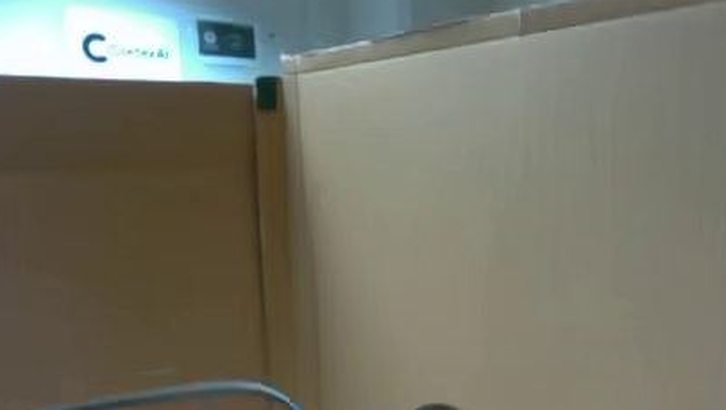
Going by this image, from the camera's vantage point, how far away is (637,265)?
2.081ft

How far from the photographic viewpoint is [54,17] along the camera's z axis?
7.087 ft

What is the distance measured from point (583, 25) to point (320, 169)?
21.19 inches

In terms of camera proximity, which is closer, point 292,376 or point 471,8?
point 292,376

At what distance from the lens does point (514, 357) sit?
777 millimetres

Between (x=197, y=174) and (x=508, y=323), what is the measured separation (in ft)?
1.89

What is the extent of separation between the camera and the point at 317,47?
2.78 meters

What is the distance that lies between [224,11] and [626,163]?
2209mm

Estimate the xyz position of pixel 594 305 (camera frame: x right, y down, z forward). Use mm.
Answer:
(280, 121, 678)

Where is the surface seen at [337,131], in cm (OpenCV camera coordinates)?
(-4.3, -12.6, 102.2)

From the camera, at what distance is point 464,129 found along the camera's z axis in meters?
0.81

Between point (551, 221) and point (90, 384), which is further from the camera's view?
point (90, 384)

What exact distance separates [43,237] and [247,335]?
0.37 m

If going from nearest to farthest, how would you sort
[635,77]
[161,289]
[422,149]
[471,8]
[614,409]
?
[635,77]
[614,409]
[422,149]
[161,289]
[471,8]

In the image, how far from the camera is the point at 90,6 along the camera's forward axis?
2.23m

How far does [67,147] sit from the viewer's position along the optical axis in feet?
2.94

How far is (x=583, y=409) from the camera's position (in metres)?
0.70

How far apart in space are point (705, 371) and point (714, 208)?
0.17 m

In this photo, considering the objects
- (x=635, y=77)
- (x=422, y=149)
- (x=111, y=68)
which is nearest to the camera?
(x=635, y=77)

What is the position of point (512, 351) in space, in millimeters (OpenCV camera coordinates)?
(206, 202, 778)

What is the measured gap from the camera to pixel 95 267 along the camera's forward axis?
3.008 ft

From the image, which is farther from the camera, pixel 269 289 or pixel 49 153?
pixel 269 289

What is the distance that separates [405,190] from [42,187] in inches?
21.09
